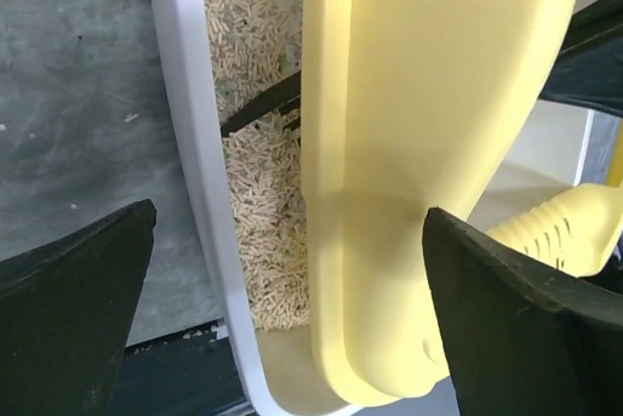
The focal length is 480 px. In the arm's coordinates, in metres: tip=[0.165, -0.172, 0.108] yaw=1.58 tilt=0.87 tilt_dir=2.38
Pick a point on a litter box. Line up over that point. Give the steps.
Litter box: at (289, 392)
Spot straight below the gripper: (160, 146)
Error right in the picture: about 0.025 m
Error up in the picture: about -0.108 m
Picture right, in the arm's axes = (cos(yaw), sin(yaw)) = (cos(1.58), sin(1.58)) = (-0.009, 1.000)
Picture up, in the arm's axes = (-sin(yaw), cos(yaw)) = (-1.000, -0.009)
Move = error right * picture right + error up * picture up = 0.025 * (-0.009, 1.000) + (-0.108) * (-1.000, -0.009) = (0.108, 0.026) m
Target = tip + move = (0.165, -0.172) + (0.108, 0.026) = (0.273, -0.146) m
Distance to move = sqrt(0.108^2 + 0.026^2) = 0.111 m
Lined up to begin with (within 0.02 m)? 0.111 >= 0.02, so no
